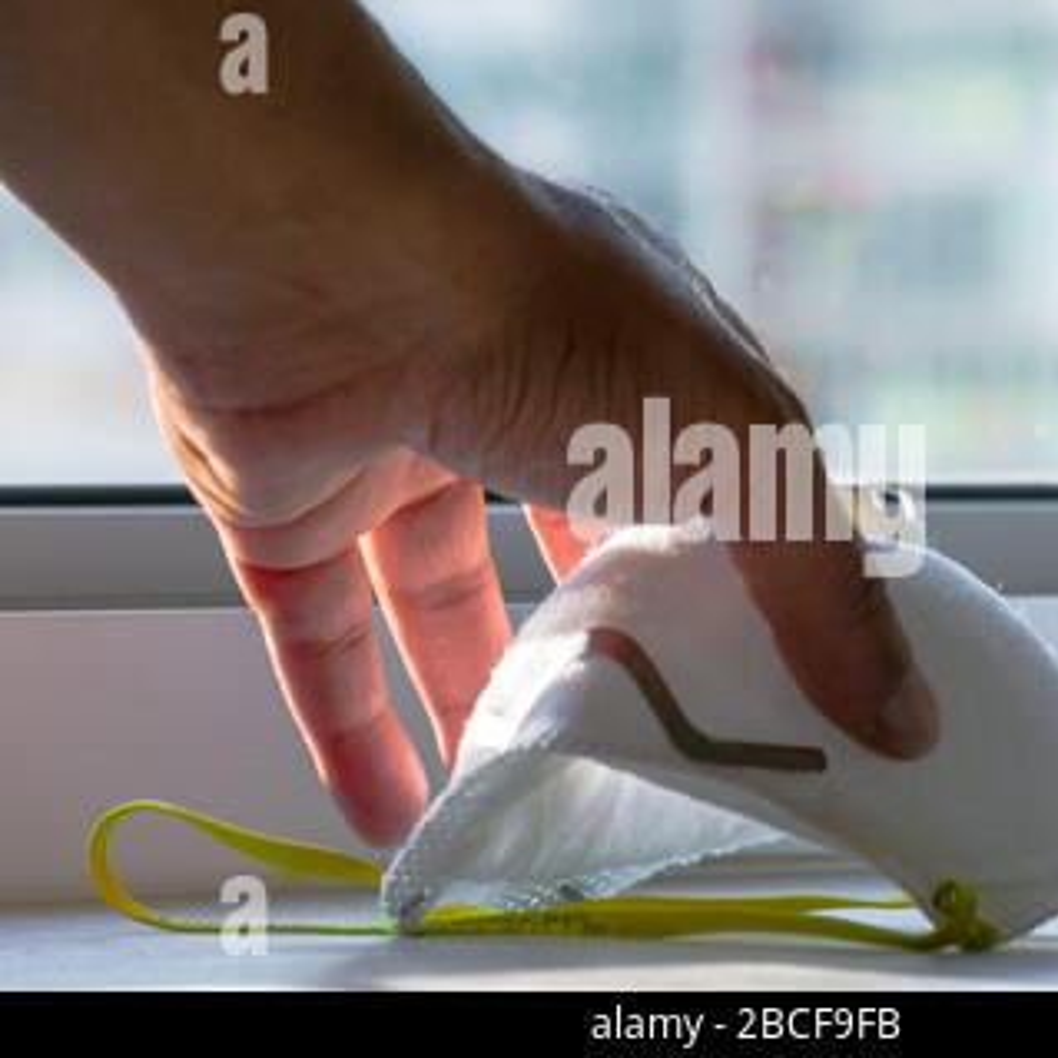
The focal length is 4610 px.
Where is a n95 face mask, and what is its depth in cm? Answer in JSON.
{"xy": [747, 767], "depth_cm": 78.4}
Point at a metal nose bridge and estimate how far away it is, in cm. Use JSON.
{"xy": [681, 721], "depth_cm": 78.2}
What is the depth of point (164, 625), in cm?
97.7
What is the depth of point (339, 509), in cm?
88.7
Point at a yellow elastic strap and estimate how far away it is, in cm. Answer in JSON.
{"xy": [545, 920], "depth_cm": 82.5}
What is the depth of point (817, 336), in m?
1.08
